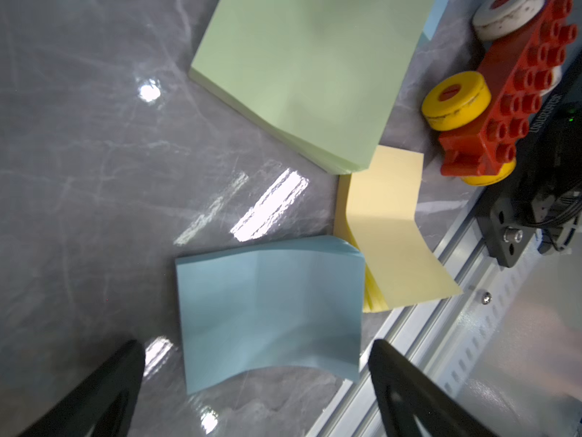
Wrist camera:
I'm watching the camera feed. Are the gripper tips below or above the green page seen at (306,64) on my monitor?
below
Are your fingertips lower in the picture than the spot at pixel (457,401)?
no
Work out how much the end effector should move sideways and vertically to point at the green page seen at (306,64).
right by 0.7 in, up by 3.7 in
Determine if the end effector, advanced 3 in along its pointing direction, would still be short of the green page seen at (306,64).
no
